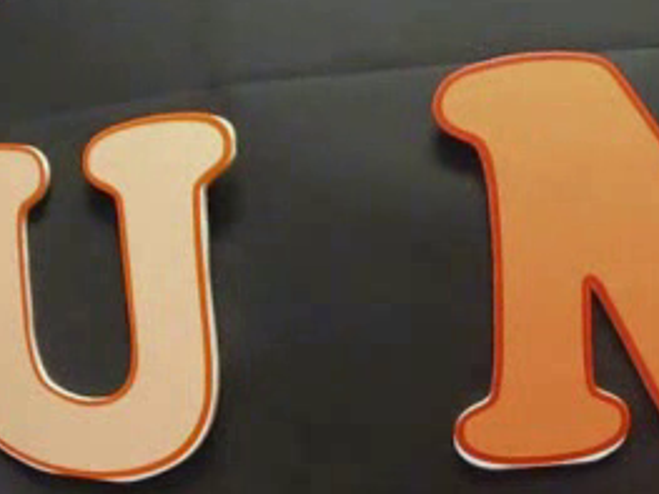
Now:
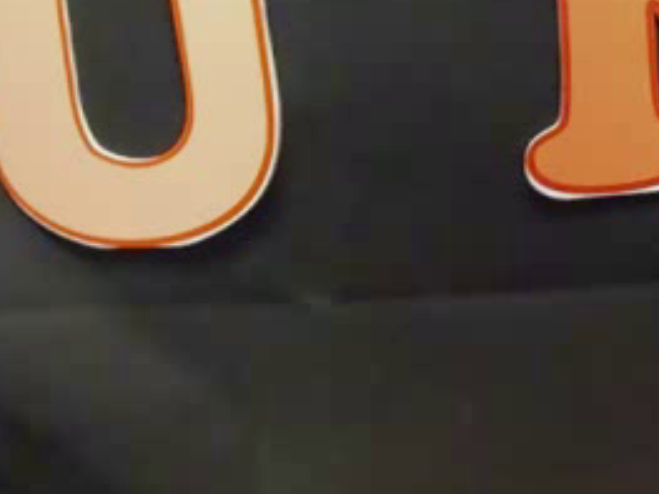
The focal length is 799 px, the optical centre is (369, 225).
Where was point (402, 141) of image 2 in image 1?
[335, 401]
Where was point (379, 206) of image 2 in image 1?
[310, 461]
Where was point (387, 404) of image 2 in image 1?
out of view
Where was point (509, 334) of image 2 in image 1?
out of view
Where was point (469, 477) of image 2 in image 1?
out of view
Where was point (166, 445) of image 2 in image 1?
out of view
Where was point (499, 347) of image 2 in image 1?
out of view
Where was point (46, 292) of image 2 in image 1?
out of view
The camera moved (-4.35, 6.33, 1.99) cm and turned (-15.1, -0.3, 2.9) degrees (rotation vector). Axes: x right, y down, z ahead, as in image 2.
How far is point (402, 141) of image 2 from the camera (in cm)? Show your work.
In image 1: (335, 401)
Lens distortion: too large to triangulate
Depth by eye ≈ 58.8 cm
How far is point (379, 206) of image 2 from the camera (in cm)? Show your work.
In image 1: (310, 461)
Lens distortion: too large to triangulate
Depth by eye ≈ 60.3 cm
